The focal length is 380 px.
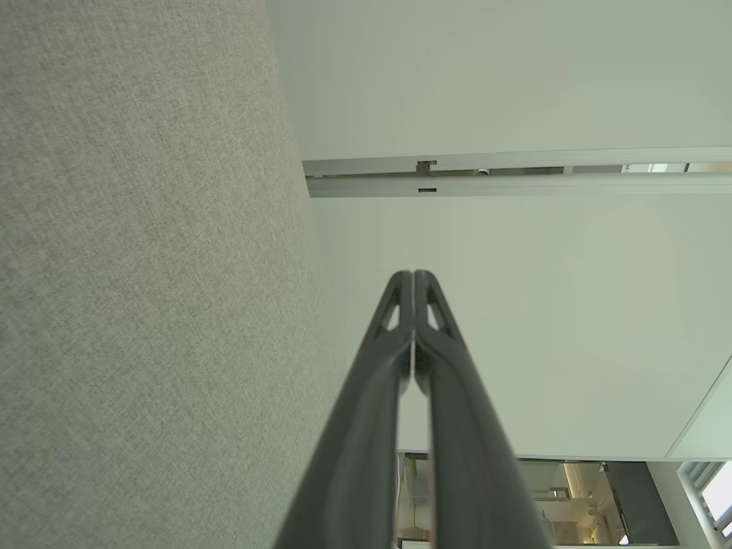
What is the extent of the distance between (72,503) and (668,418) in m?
1.305

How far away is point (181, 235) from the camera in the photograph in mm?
207

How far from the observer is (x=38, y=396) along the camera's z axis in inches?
5.55

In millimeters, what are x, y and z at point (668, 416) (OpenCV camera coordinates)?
(847, 402, 956)

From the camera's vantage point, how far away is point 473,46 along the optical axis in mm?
543

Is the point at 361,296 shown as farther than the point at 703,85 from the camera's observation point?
Yes

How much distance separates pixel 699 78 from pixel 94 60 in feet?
2.574

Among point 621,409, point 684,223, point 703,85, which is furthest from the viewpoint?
point 621,409

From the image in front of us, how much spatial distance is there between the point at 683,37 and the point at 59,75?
76.4 cm

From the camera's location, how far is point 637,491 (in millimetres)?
2939

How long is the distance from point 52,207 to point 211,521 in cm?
19.6

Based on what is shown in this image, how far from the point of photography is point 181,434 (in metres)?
0.208

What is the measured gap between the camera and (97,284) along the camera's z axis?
0.161 metres

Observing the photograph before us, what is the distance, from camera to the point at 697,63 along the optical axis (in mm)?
515

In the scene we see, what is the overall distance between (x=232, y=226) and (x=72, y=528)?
167 mm

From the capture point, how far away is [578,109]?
579 mm

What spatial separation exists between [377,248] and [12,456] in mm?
669

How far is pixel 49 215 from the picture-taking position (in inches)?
5.60

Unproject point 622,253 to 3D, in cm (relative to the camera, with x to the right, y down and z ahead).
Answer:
(51.9, -4.2, 70.0)

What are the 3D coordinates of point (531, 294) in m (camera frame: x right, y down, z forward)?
(0.368, 0.044, 0.792)

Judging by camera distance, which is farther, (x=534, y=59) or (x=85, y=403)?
(x=534, y=59)

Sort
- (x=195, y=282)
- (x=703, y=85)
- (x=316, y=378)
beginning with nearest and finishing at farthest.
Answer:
1. (x=195, y=282)
2. (x=316, y=378)
3. (x=703, y=85)
